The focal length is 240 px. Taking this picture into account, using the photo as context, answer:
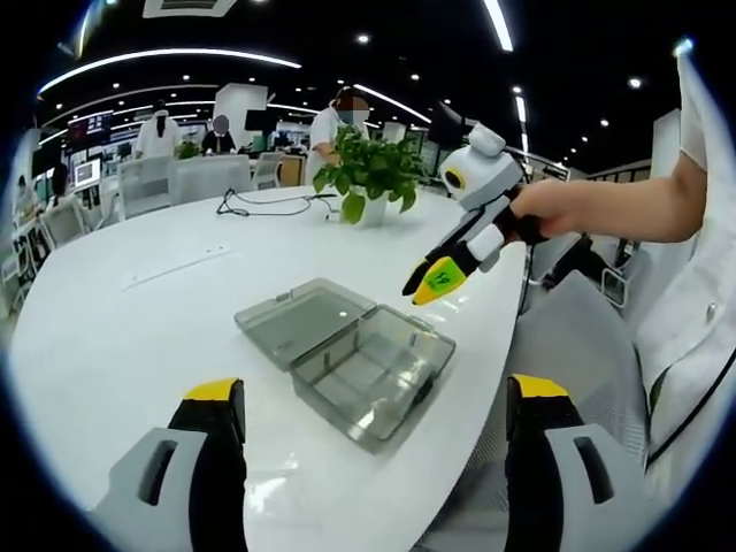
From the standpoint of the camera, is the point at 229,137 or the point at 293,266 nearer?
the point at 293,266

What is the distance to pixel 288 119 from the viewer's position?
453.6 centimetres

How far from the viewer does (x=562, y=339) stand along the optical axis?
0.813ft

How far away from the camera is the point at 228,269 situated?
1.346 ft

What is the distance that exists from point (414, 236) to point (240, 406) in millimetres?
714

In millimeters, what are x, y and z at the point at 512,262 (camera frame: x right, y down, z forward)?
(465, -40, 715)

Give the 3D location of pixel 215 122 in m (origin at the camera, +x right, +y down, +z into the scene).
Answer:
(-2.481, -2.397, 2.640)

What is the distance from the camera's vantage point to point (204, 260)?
16.59 inches

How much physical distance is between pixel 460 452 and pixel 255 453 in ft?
0.65

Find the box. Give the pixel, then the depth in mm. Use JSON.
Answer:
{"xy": [369, 369], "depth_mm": 275}

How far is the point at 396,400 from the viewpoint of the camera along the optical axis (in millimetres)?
240

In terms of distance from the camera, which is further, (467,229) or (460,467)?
(467,229)

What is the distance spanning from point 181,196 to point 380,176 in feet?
2.97

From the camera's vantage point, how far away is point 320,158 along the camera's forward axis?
1.47m

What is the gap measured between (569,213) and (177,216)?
101.5cm

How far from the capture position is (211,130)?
103.46 inches

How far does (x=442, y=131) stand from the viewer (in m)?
1.65

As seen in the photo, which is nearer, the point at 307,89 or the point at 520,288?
the point at 520,288
